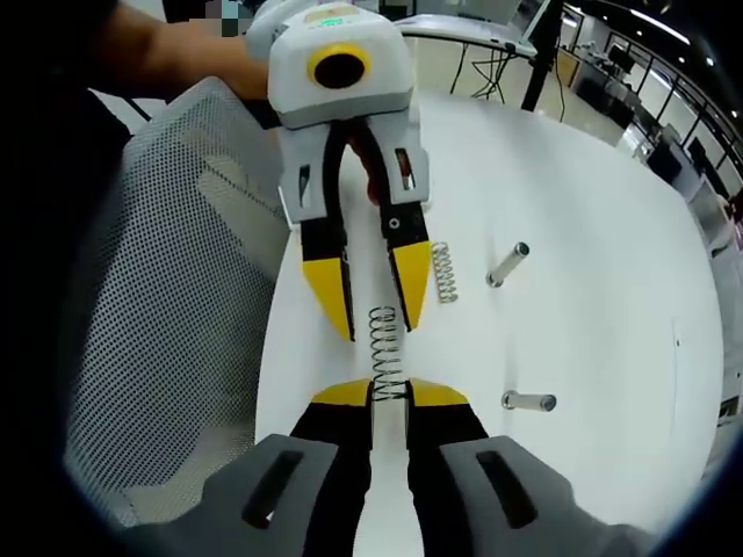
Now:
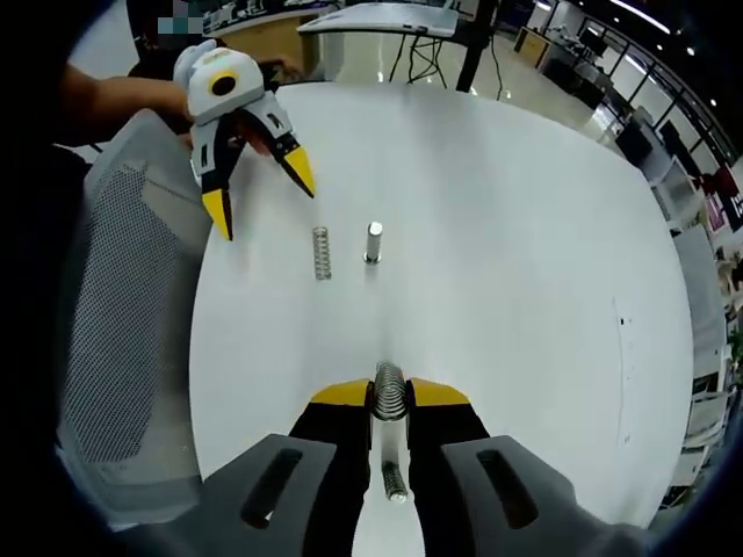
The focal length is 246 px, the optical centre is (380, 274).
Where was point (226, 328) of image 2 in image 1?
[324, 358]
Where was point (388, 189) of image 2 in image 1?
[497, 207]
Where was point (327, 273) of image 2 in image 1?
[452, 295]
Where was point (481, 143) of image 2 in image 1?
[561, 165]
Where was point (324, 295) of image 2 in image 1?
[451, 320]
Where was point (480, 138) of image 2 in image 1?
[558, 160]
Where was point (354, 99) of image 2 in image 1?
[435, 110]
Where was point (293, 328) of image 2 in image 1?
[416, 359]
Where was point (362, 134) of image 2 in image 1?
[456, 146]
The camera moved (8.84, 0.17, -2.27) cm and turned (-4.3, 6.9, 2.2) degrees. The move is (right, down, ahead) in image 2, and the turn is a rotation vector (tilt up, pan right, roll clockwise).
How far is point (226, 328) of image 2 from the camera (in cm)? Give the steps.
Match in image 1: (324, 358)
Lens distortion: too large to triangulate
Depth by eye ≈ 20.8 cm
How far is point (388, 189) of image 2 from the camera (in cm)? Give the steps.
Match in image 1: (497, 207)
Lens distortion: too large to triangulate
Depth by eye ≈ 27.8 cm
